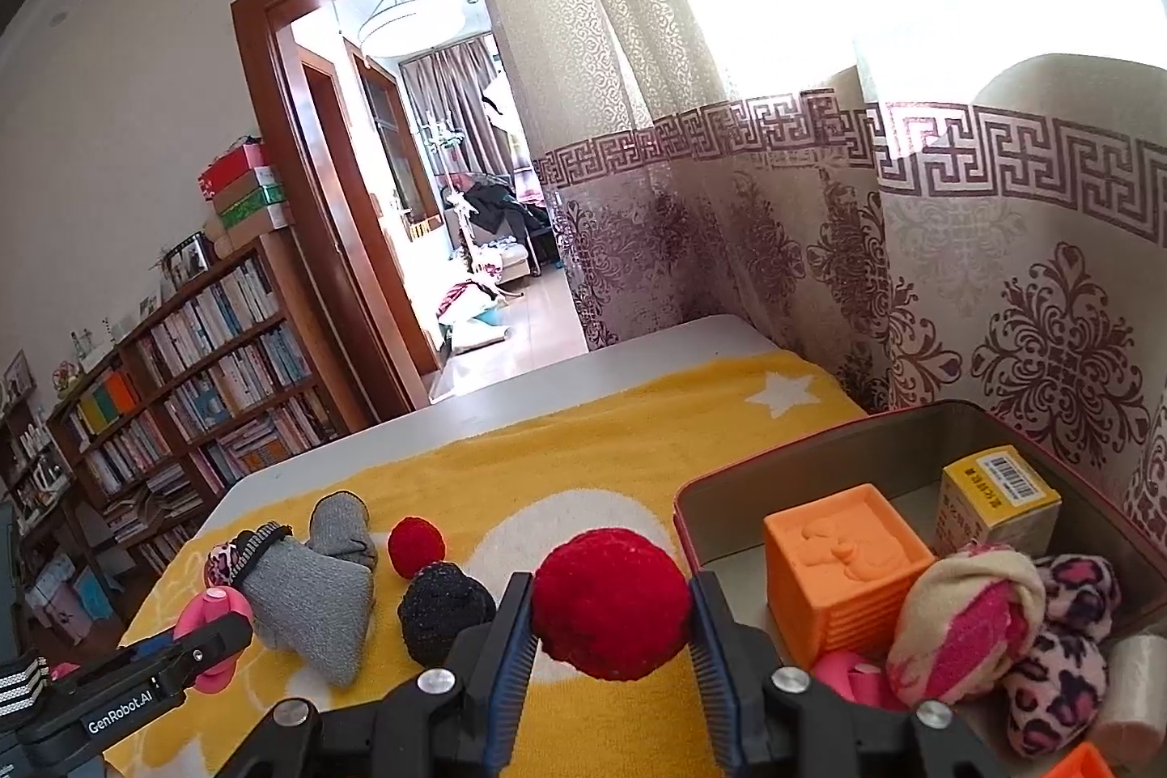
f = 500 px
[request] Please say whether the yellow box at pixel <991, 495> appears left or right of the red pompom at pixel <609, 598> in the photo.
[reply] right
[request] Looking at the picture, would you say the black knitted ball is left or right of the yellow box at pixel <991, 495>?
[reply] left
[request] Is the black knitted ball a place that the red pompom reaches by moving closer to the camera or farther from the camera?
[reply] farther
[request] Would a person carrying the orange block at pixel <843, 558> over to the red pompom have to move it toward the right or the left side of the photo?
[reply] left
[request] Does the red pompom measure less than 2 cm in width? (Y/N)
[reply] N
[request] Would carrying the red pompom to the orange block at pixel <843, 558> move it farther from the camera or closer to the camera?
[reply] farther
